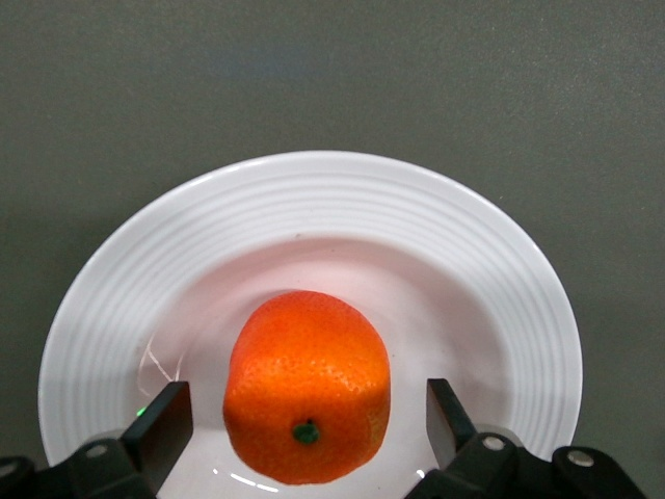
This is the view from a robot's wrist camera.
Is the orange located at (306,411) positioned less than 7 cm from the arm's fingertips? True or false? True.
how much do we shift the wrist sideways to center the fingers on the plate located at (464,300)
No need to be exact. Best guess: 6 cm to the right.
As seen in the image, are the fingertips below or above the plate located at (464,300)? In the image, the fingertips are below the plate located at (464,300).
